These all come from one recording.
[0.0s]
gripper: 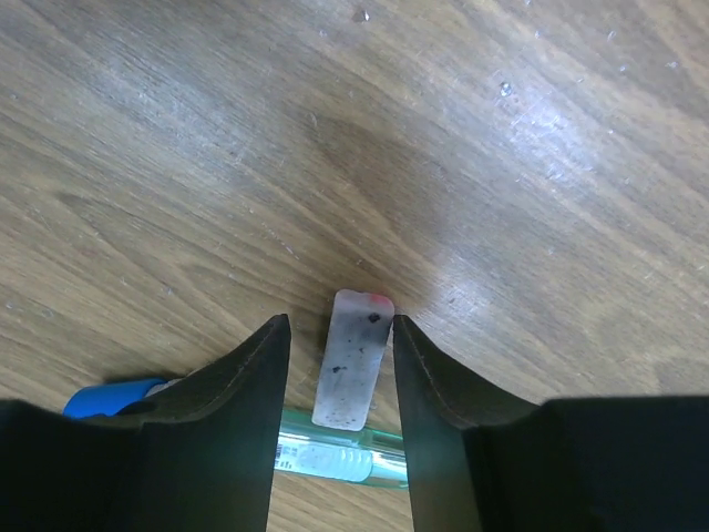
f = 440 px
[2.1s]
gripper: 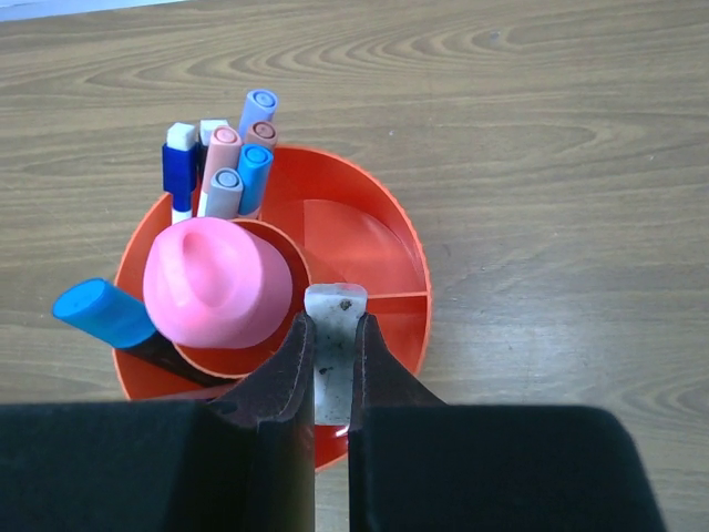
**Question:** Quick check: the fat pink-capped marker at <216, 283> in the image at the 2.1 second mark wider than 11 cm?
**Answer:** No

